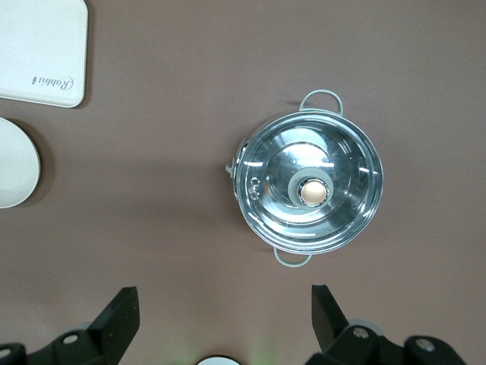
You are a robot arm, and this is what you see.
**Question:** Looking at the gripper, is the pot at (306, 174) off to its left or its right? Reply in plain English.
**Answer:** Right, I think.

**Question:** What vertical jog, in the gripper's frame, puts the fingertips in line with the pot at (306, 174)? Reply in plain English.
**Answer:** Moving 4.1 cm up aligns it.

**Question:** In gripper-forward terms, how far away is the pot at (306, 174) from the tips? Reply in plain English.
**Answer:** Roughly 28.4 cm ahead of the tips.

